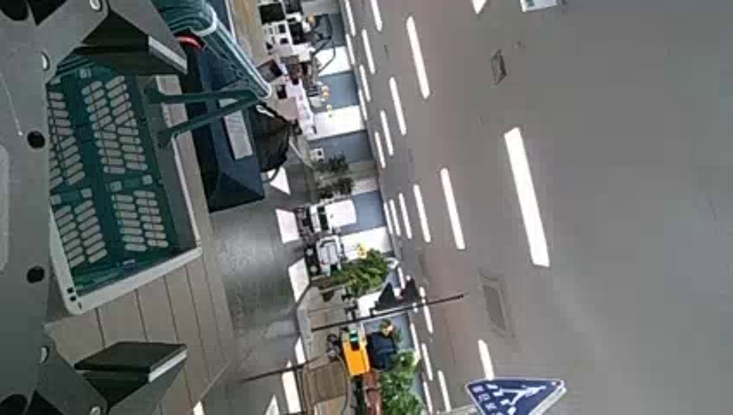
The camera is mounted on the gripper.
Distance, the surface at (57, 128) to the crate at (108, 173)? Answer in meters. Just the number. 0.062
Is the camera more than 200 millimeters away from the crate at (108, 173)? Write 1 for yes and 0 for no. 1
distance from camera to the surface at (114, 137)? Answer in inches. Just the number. 15.1
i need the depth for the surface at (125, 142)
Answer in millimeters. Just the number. 384
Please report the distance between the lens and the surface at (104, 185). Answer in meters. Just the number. 0.385
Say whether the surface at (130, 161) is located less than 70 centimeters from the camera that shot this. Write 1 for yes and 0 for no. 1
